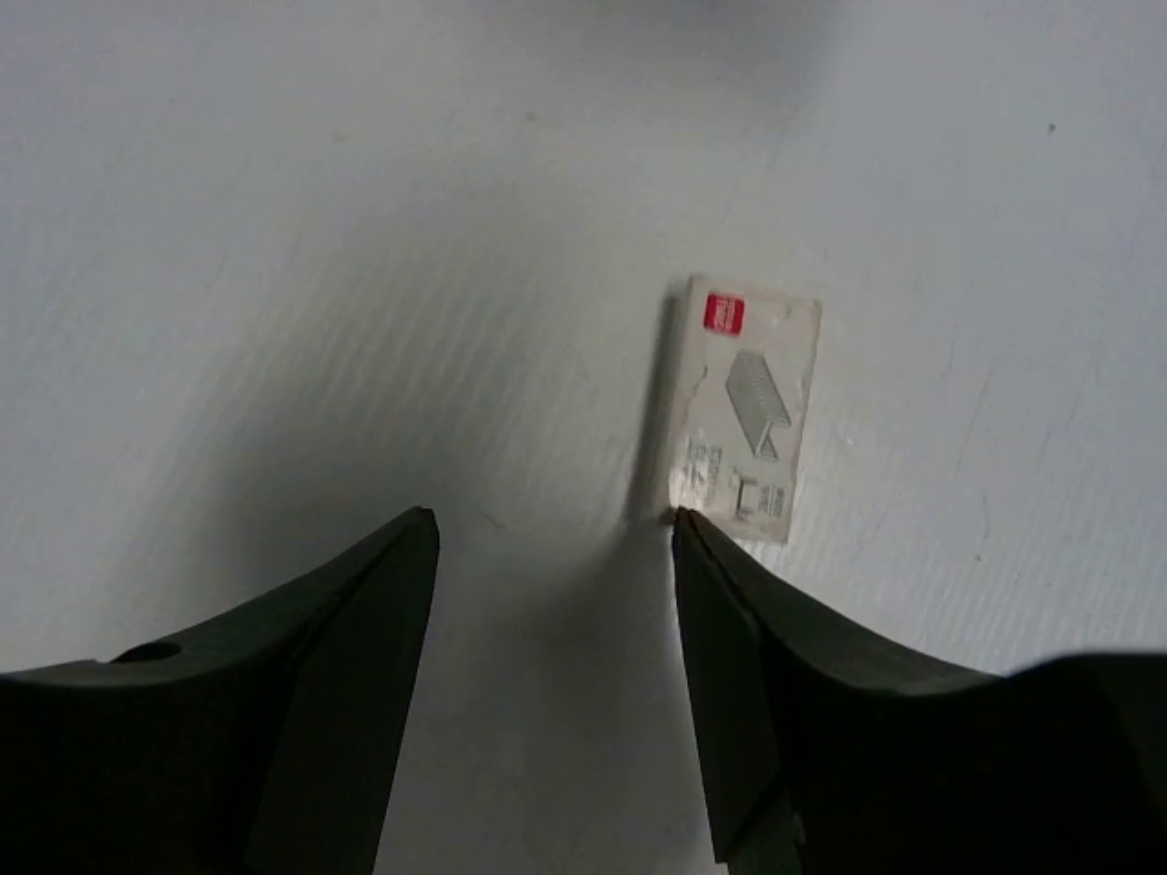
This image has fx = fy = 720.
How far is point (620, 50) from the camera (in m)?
0.17
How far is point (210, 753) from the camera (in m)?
0.06
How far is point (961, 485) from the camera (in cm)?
16.7
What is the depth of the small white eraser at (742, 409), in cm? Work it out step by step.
Actual size ≈ 3.0 cm
Endpoints: (668, 398), (803, 419)
Size in pixels = √((803 − 668)² + (419 − 398)²) = 137 px
Depth = focal length × actual size / size in pixels = 720 × 3.0 / 137 = 15.8 cm
